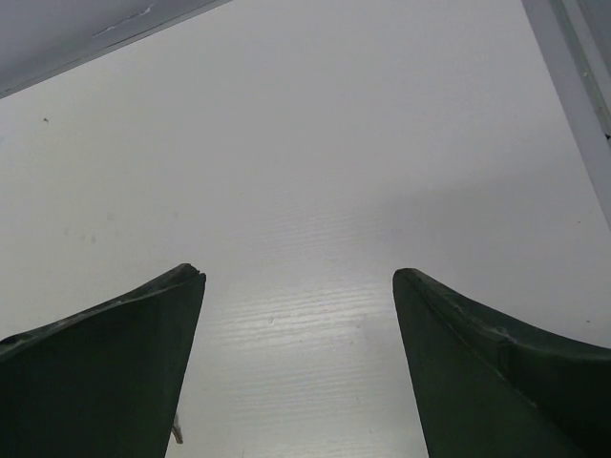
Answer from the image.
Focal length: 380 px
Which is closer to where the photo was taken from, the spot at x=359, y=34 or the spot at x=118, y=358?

In this photo, of the spot at x=359, y=34 and the spot at x=118, y=358, the one closer to the camera is the spot at x=118, y=358.

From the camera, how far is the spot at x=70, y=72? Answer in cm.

The spot at x=70, y=72 sits 51.8 cm from the camera.

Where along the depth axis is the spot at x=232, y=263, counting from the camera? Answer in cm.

From the viewpoint of this photo, the spot at x=232, y=263 is 35.5 cm away.

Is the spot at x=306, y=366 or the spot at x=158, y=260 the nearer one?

When the spot at x=306, y=366 and the spot at x=158, y=260 are compared by distance to the camera, the closer is the spot at x=306, y=366.

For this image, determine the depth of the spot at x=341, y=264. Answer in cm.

Relative to the camera, the spot at x=341, y=264 sits at a depth of 32.1 cm.

